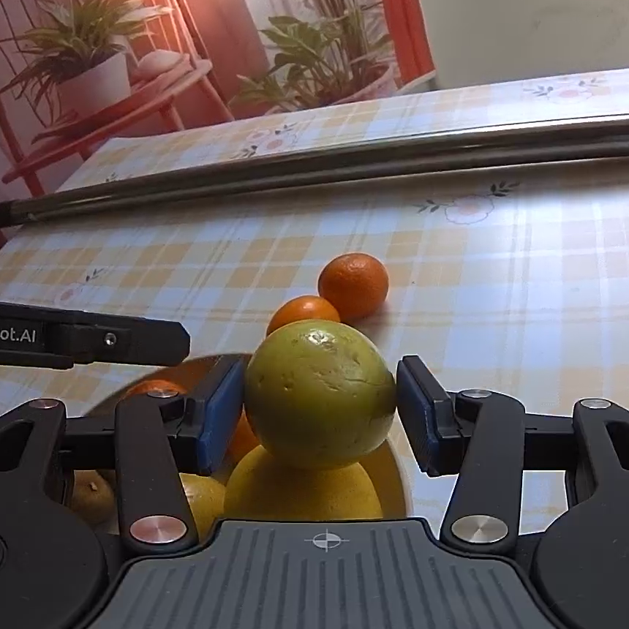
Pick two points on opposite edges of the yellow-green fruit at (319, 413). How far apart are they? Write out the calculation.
Physical size ~ 3.8 cm
Edges: (319, 320), (319, 468)
Size in pixels = 468 - 320 = 148 px
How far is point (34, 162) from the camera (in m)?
0.945
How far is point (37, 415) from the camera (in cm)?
8.2
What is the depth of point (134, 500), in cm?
6.4
